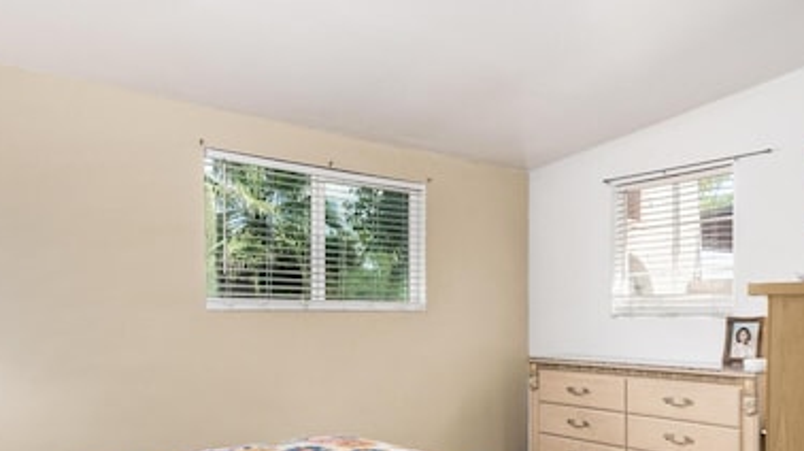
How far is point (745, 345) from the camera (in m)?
3.559
